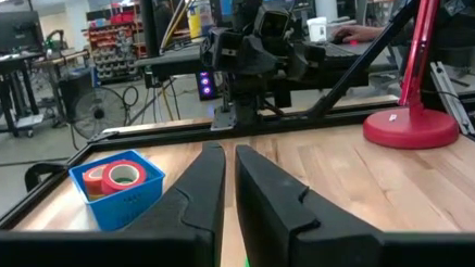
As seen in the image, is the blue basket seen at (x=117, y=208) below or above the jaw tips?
Below
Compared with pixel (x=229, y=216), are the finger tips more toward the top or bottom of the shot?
Top
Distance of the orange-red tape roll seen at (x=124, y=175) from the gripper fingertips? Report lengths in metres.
0.418 m
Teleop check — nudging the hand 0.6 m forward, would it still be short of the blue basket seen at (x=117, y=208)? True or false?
False
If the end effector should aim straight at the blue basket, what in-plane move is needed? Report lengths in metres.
Left 0.113 m, then down 0.236 m
